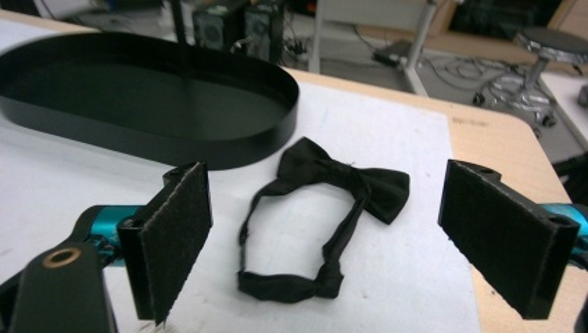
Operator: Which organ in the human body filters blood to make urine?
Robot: The kidney
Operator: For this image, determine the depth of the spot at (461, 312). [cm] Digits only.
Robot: 17.1
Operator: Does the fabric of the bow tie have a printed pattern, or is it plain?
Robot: The bow tie's fabric looks plain, with no printed pattern.
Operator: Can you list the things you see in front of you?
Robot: I see a black bow tie, a black tray with rounded ends, white paper on a table, a stool and some cables in the background, and my gripper fingers.
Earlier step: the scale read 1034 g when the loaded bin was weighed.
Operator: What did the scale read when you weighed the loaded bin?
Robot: The scale read 1034 g for the loaded bin.
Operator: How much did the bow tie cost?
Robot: I can't tell what the bow tie cost just from looking at it.
